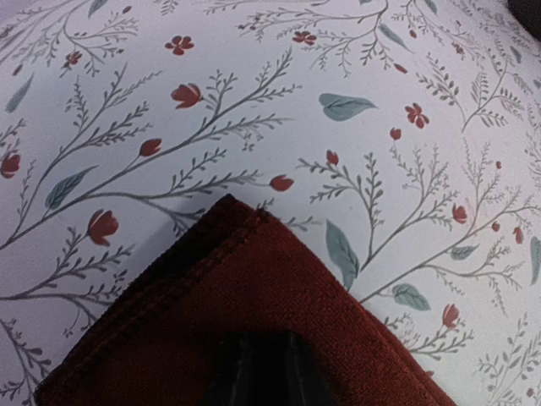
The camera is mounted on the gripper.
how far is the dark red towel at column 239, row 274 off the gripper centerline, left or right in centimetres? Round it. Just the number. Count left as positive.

+1

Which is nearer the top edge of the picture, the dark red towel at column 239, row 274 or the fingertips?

the dark red towel at column 239, row 274

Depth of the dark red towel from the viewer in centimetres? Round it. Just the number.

10

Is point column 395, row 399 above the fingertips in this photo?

no

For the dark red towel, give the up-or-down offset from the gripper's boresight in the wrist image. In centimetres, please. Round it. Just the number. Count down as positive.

-2

